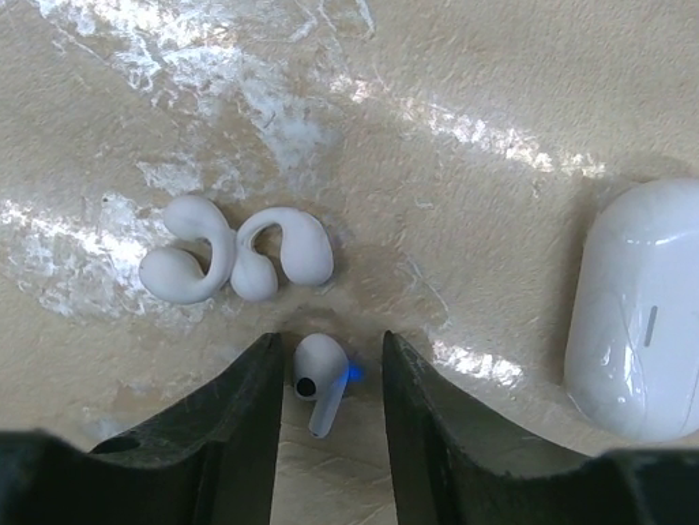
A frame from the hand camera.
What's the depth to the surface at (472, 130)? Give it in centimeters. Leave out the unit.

14.0

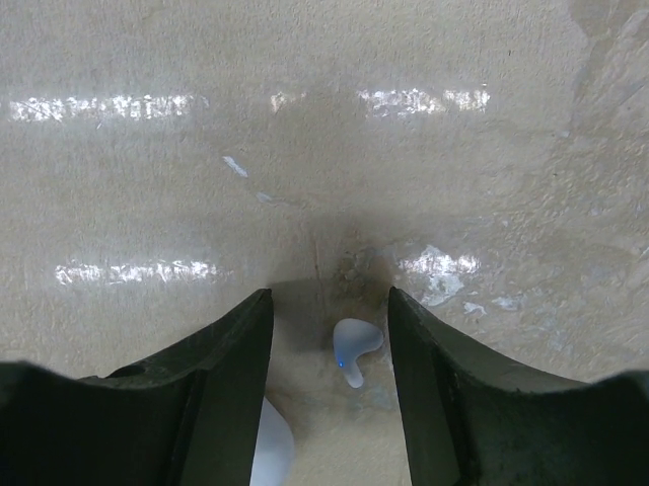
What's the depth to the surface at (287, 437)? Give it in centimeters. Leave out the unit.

15.2

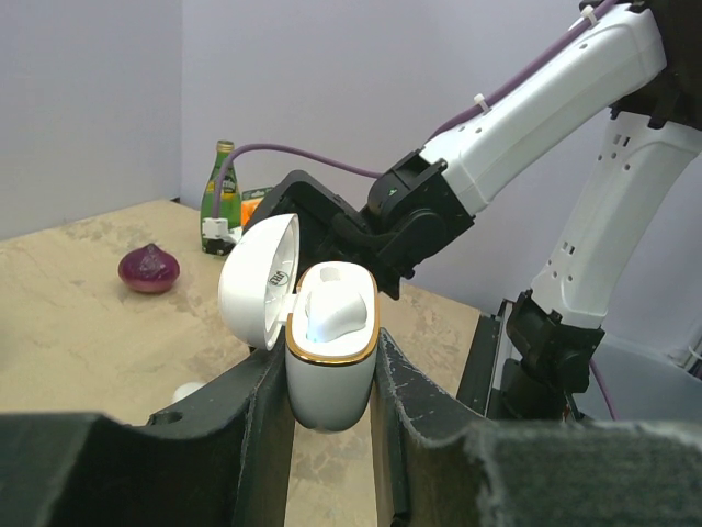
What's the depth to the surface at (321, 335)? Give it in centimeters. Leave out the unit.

9.7

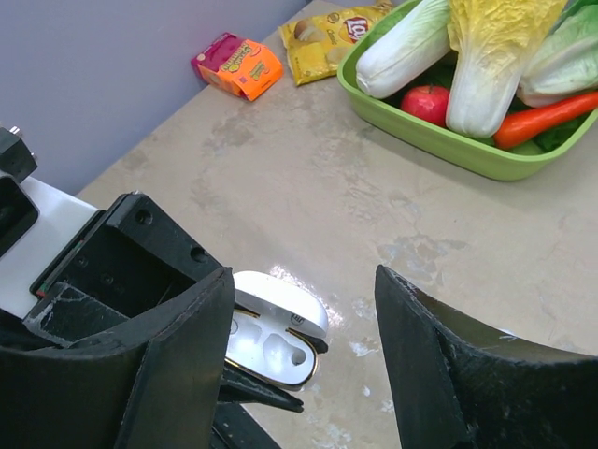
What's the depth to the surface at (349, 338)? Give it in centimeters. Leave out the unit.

45.2

